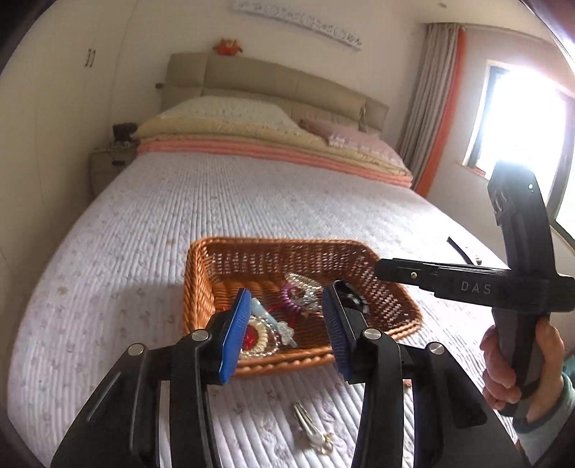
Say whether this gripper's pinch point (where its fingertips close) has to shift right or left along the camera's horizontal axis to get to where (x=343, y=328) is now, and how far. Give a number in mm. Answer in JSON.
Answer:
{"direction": "right", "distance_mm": 24}

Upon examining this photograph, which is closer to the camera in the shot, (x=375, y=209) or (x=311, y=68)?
(x=375, y=209)

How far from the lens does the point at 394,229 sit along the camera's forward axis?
0.656 meters

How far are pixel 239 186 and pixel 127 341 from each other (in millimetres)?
533

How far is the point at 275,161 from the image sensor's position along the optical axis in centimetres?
102.6

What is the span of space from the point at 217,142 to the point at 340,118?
1.158 metres

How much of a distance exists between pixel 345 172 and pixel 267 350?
3.832ft

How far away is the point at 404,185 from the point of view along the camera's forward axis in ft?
4.703

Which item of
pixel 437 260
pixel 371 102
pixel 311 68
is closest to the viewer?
pixel 437 260

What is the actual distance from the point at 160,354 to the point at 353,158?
4.345 ft

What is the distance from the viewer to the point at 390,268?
16.9 centimetres

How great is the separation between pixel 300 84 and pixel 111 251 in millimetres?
1637

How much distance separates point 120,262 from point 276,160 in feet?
2.979

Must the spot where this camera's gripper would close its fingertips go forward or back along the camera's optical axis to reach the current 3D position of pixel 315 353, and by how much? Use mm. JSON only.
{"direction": "forward", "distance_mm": 48}

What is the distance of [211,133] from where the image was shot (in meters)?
0.896

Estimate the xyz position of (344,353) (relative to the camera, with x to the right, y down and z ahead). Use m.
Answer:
(0.022, 0.044, 0.075)

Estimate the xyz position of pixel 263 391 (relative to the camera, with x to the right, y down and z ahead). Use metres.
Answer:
(-0.025, 0.159, 0.189)

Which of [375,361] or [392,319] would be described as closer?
[375,361]

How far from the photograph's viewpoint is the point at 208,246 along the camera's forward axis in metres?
0.278

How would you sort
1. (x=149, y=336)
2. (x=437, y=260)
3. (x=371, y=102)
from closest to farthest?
(x=149, y=336)
(x=437, y=260)
(x=371, y=102)

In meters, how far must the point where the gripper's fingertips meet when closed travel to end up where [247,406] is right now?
0.143

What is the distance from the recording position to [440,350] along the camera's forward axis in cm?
6.2

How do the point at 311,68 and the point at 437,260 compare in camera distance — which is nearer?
the point at 437,260

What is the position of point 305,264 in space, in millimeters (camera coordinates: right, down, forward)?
(28, 41, 339)

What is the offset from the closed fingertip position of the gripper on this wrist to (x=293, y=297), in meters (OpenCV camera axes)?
(0.008, 0.039, 0.142)

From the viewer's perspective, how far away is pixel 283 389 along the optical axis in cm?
19.5

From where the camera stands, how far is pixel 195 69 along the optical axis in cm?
108.3
